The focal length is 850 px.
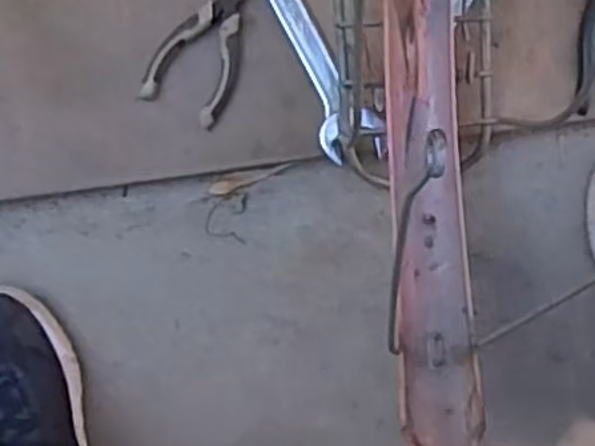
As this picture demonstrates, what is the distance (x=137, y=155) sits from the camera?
71.9cm

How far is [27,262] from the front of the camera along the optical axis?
0.717 metres

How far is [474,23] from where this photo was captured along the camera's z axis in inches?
26.58

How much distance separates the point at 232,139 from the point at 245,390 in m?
0.212

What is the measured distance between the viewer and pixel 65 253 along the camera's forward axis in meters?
0.718

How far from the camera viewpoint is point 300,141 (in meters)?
0.718

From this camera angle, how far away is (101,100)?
2.354ft

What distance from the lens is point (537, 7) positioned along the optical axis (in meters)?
0.725

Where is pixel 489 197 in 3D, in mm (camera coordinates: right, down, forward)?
(172, -22, 741)

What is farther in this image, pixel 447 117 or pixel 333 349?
pixel 333 349

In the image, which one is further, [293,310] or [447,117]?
[293,310]

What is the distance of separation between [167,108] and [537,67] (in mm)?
321

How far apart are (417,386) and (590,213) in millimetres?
263

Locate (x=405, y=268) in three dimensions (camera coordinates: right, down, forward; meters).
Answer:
(0.083, 0.034, 0.637)

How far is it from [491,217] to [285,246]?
7.25 inches

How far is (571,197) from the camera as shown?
0.745 metres

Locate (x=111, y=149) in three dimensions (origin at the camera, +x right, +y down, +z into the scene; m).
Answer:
(-0.150, -0.061, 0.720)

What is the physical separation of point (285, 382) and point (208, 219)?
15.4 centimetres

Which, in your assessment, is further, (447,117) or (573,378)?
(573,378)

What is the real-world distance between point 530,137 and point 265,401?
0.327 meters

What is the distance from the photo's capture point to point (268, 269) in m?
0.737
